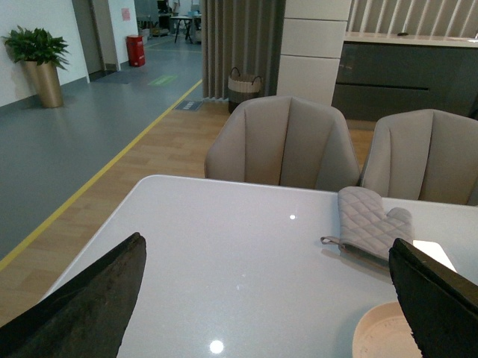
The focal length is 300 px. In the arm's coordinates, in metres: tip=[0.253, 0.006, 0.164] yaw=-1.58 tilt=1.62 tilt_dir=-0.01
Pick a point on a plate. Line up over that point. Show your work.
Plate: pixel (382, 335)
Where the gripper would land: below the image
Gap right in the image ≈ 0.208 m
Gap up in the image ≈ 0.195 m
Image right, in the arm's axes = (cos(yaw), sin(yaw)) = (cos(-1.58), sin(-1.58)) = (-0.009, -1.000)
Image up, in the arm's axes = (-sin(yaw), cos(yaw)) = (1.000, -0.009)
Move = gap right × image right + gap up × image up = 0.208 × (-0.009, -1.000) + 0.195 × (1.000, -0.009) = (0.193, -0.210) m
New position = tip + move = (0.253, 0.006) + (0.193, -0.210) = (0.446, -0.204) m
Distance to move = √(0.193² + (-0.210)²) = 0.285 m
Already lined up (within 0.02 m)? 0.285 ≥ 0.02, so no
